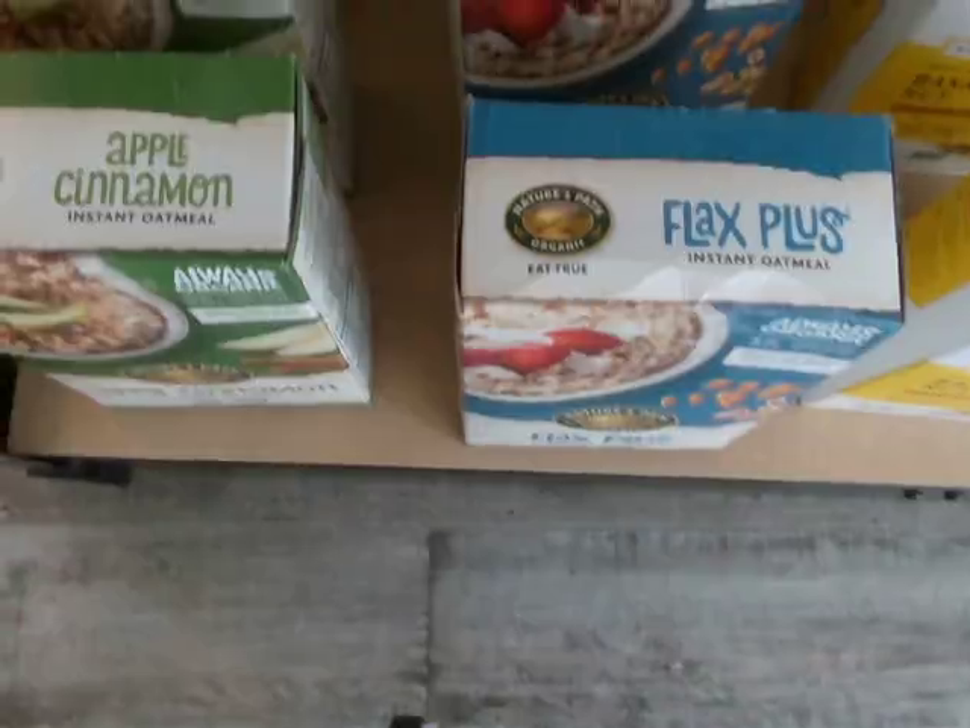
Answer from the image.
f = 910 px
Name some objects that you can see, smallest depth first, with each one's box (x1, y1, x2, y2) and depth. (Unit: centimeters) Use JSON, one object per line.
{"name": "blue oatmeal box", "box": [461, 100, 902, 449], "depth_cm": 25.1}
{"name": "green oatmeal box", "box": [0, 53, 370, 406], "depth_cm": 25.3}
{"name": "yellow box", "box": [809, 177, 970, 420], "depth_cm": 34.1}
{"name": "blue oatmeal box", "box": [452, 0, 803, 108], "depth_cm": 36.0}
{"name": "yellow box", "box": [806, 0, 970, 176], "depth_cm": 37.7}

